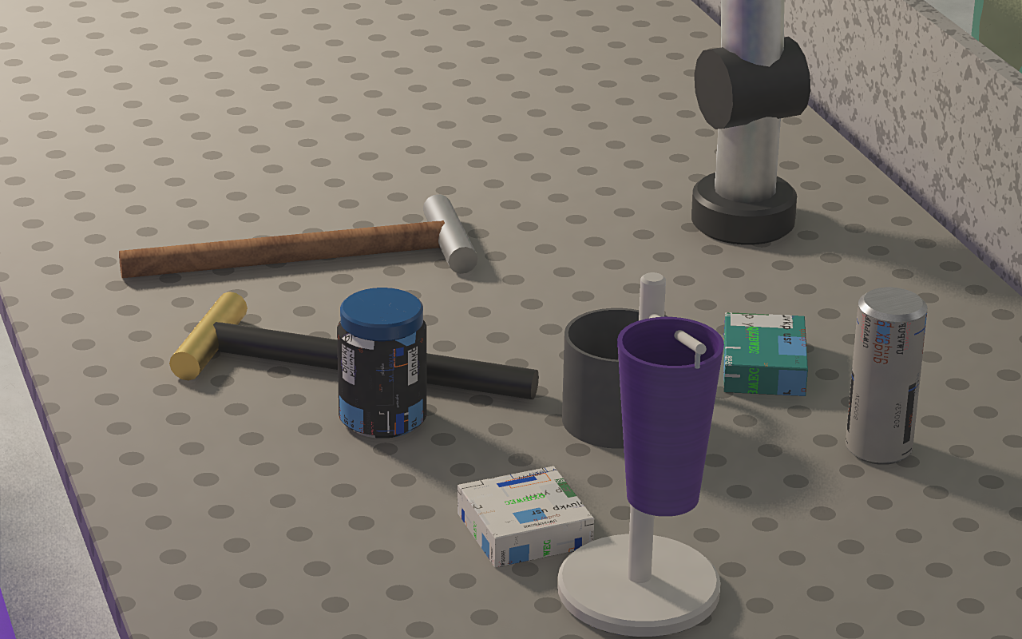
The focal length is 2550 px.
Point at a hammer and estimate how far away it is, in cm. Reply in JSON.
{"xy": [324, 353], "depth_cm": 210.7}
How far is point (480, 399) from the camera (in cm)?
208.2
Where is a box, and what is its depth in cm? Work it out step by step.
Position in the image: (524, 516)
Edge pixels: (468, 527), (583, 504)
Size in the image = √((583 − 468)² + (527 − 504)²) = 117 px
Real size ≈ 8.7 cm
Distance = focal length × real size ÷ size in the image = 2550 × 8.7 ÷ 117 = 189.6 cm
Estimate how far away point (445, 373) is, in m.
2.083
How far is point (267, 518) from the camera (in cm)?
192.1
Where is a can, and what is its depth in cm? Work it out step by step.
Position in the image: (885, 375)
Edge pixels: (877, 463), (894, 287)
Size in the image = √((894 − 877)² + (463 − 287)²) = 177 px
Real size ≈ 14.0 cm
Distance = focal length × real size ÷ size in the image = 2550 × 14.0 ÷ 177 = 201.7 cm
